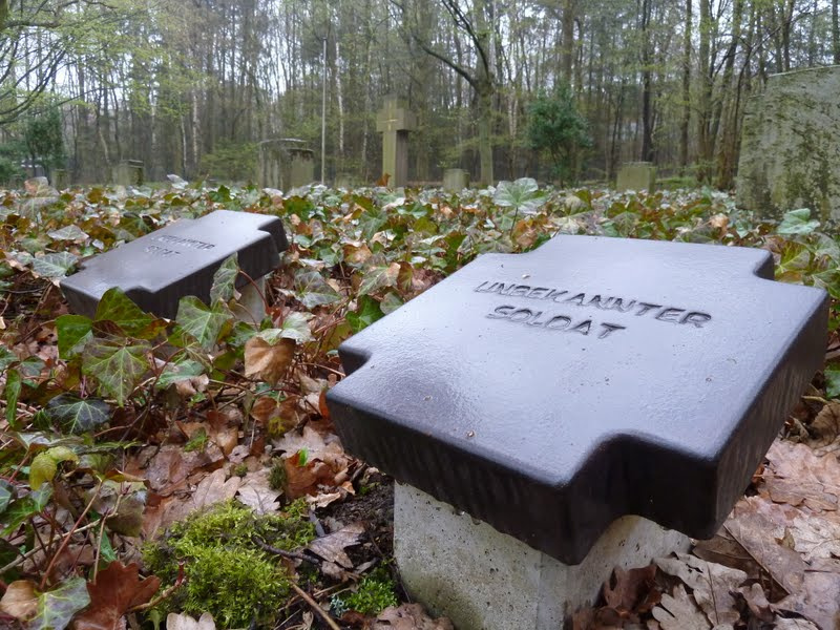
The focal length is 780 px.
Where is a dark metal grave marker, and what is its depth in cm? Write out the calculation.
Position in the image: (584, 383)
Edges: (336, 417), (823, 350)
Span in pixels = sqrt((823 - 336)**2 + (417 - 350)**2) = 492 px
True span ~ 35.1 cm
Distance = focal length * true span / span in pixels = 780 * 35.1 / 492 = 55.6 cm
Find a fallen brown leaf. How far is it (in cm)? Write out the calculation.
Position in the image: (765, 538)
Edges: (741, 499), (798, 590)
Span in pixels = sqrt((798 - 741)**2 + (590 - 499)**2) = 107 px
True span ~ 9.4 cm
Distance = focal length * true span / span in pixels = 780 * 9.4 / 107 = 68.5 cm
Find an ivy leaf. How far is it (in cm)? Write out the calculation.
Position in the image: (78, 413)
Edges: (44, 411), (110, 415)
Span in pixels = sqrt((110 - 44)**2 + (415 - 411)**2) = 66 px
True span ~ 6.4 cm
Distance = focal length * true span / span in pixels = 780 * 6.4 / 66 = 75.6 cm
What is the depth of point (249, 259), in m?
1.14
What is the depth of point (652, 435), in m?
0.50
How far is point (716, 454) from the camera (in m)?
0.48
